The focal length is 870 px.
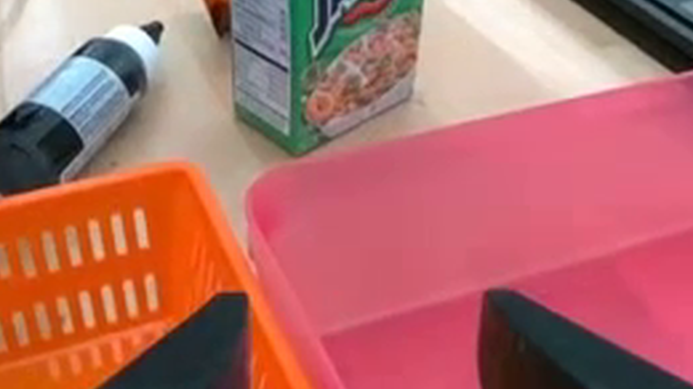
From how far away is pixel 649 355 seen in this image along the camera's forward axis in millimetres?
285

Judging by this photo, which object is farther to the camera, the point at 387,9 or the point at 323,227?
the point at 387,9

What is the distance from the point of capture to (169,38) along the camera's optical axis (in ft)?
1.408

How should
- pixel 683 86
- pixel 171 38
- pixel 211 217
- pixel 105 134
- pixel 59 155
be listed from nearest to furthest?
pixel 211 217 < pixel 683 86 < pixel 59 155 < pixel 105 134 < pixel 171 38

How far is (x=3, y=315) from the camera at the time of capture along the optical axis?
258 mm

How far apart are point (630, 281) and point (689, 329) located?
2.5 cm

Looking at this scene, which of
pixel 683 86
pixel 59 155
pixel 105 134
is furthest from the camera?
pixel 105 134

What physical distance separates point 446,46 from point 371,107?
8.0cm

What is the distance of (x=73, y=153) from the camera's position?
0.324m

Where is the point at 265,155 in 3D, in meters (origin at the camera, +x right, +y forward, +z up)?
(-0.035, 0.359, 0.016)

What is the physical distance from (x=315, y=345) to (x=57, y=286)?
0.337 ft

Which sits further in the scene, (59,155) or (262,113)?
(262,113)

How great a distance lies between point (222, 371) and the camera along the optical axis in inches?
3.21

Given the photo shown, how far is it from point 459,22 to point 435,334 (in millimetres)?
215

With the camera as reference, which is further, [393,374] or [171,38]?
[171,38]

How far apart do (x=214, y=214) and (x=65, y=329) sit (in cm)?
7.0

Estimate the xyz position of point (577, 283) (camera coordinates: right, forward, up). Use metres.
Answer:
(0.079, 0.307, -0.031)

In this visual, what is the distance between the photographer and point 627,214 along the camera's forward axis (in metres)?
0.314

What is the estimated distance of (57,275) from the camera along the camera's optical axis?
0.850ft

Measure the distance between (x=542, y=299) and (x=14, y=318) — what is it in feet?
0.568

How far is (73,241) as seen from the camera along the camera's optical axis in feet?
0.845

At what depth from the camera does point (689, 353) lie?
11.28 inches

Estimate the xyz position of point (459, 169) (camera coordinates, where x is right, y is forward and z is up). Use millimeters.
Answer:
(34, 268, 8)
